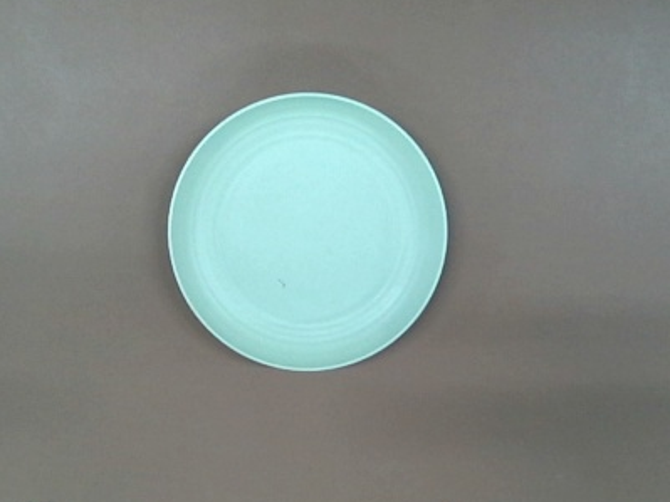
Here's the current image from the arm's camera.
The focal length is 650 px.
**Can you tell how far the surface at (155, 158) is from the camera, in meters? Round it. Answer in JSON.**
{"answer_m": 0.54}

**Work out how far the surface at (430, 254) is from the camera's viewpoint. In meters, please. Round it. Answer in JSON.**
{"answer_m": 0.54}

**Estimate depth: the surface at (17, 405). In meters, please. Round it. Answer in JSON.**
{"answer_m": 0.56}

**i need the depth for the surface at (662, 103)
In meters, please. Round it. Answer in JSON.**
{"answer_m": 0.54}

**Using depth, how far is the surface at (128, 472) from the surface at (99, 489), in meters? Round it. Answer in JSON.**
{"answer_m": 0.03}

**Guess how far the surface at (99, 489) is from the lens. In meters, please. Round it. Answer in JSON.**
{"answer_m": 0.57}

